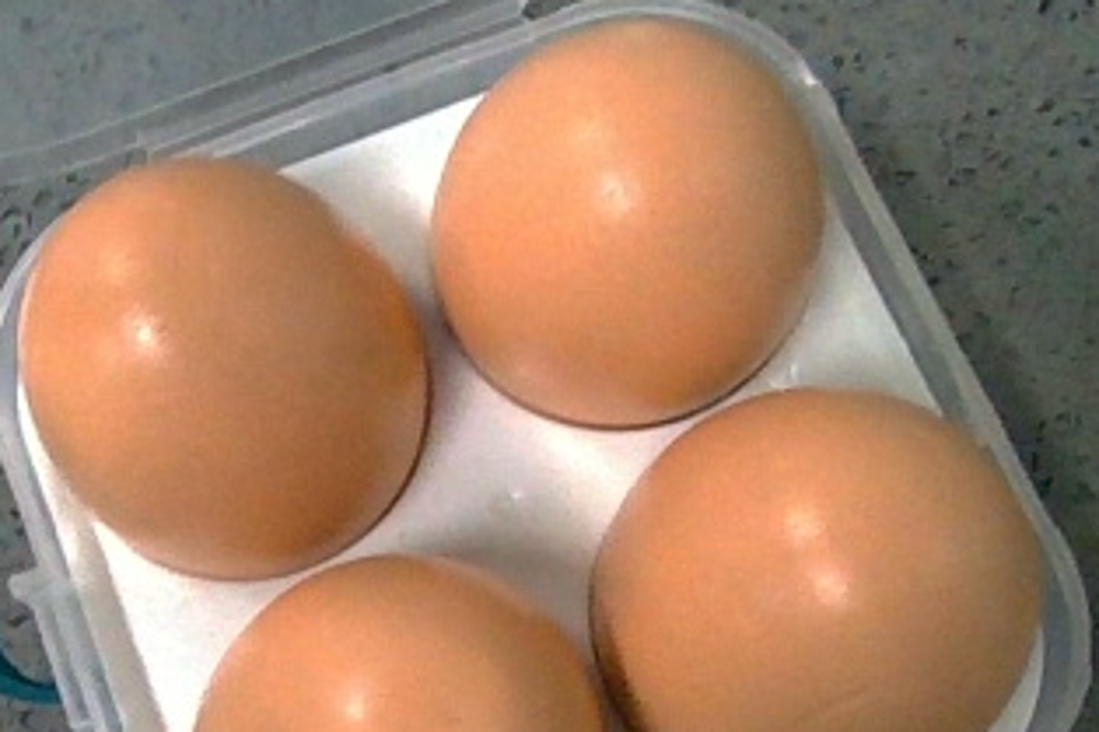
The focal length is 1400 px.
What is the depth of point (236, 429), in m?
0.133
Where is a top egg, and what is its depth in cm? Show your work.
Pixel: (631, 183)
Endpoints: (483, 371), (775, 79)
Span in pixels = √((775 − 483)² + (371 − 79)²) = 413 px
Real span ≈ 4.1 cm
Depth = focal length × real span / span in pixels = 1400 × 4.1 / 413 = 13.9 cm
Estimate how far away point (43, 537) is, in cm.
15.3
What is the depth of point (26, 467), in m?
0.153
